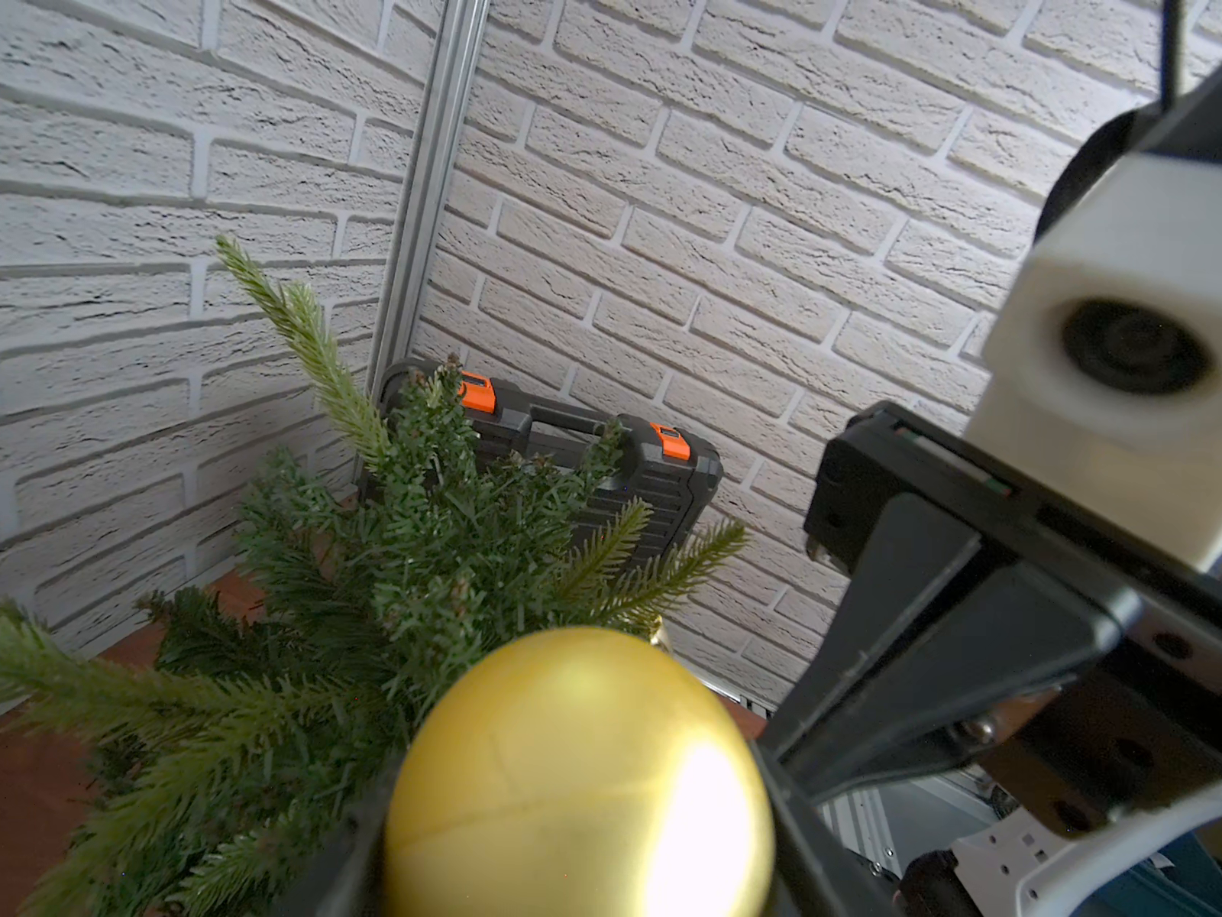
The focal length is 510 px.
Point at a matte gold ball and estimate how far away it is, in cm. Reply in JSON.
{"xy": [592, 832], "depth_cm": 6.8}
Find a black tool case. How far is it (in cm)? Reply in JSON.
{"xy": [668, 472], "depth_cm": 56.4}
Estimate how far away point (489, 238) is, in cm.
66.3
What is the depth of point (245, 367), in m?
0.500
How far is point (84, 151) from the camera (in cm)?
31.8
